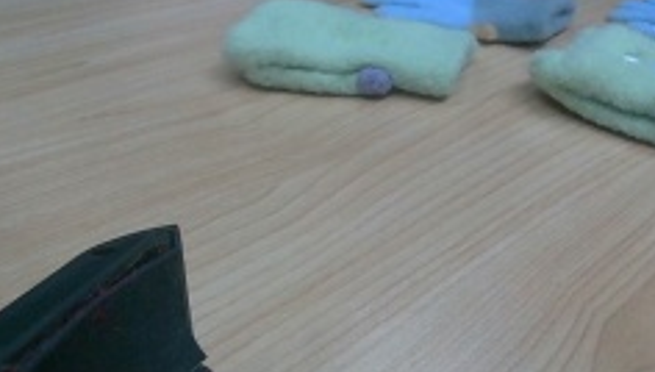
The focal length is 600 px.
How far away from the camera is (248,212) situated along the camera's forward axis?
0.215 meters

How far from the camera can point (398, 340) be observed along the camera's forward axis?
0.535 feet

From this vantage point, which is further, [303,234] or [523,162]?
[523,162]

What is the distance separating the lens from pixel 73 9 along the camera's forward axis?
39.2 centimetres

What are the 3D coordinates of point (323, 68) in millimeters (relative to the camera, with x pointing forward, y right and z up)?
(283, -1, 53)

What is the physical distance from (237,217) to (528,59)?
7.60 inches

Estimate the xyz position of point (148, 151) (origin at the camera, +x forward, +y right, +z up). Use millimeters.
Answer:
(252, -68, 13)

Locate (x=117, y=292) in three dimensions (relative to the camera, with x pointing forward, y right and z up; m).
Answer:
(0.078, -0.025, -0.013)

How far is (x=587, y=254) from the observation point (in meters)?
0.188

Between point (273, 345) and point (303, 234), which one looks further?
point (303, 234)

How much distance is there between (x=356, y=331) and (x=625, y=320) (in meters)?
0.078

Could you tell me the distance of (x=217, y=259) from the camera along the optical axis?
196mm

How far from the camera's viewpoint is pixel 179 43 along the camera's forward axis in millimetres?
346

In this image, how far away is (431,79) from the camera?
27.5cm

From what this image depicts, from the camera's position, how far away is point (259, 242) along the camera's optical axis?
7.93 inches

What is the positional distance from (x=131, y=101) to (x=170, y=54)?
5.5 cm

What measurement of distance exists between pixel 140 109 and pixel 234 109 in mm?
40

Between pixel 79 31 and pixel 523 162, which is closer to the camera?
pixel 523 162

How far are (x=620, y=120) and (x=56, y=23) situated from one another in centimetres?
31.0

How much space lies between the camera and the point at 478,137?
0.830 ft

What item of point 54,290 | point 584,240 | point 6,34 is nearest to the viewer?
point 54,290

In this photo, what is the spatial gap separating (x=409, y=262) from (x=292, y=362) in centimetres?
5.1

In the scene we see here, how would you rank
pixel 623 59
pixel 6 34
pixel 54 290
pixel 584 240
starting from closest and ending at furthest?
pixel 54 290, pixel 584 240, pixel 623 59, pixel 6 34
